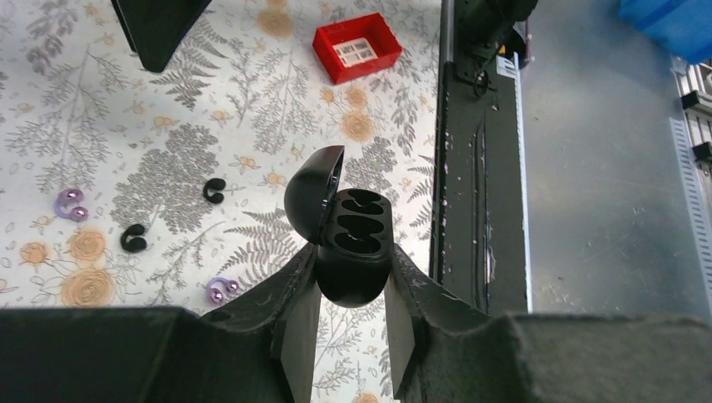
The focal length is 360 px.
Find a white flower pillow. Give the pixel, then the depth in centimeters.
I don't see a white flower pillow.
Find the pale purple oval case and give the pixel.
I can't see the pale purple oval case here.
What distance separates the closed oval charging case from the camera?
There isn't a closed oval charging case in this view.
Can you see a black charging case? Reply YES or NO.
YES
